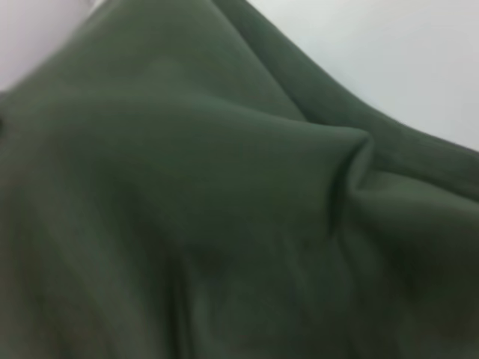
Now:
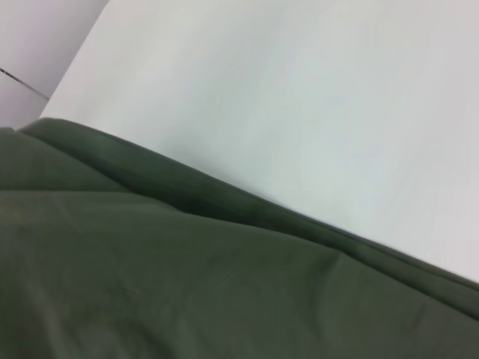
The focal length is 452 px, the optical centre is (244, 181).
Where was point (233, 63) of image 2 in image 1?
out of view
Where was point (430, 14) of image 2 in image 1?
out of view
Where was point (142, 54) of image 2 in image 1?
out of view
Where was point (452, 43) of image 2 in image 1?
out of view
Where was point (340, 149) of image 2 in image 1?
out of view
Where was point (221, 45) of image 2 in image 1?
out of view
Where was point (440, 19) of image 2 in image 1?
out of view
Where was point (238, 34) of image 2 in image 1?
out of view
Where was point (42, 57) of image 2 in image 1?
out of view
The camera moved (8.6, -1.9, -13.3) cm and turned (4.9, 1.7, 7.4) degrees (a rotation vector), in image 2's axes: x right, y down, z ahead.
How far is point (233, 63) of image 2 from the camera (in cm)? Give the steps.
Match in image 1: out of view, so can't triangulate
Depth ≈ 47.6 cm
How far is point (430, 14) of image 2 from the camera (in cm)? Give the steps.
Match in image 1: out of view, so can't triangulate
Depth ≈ 34.9 cm
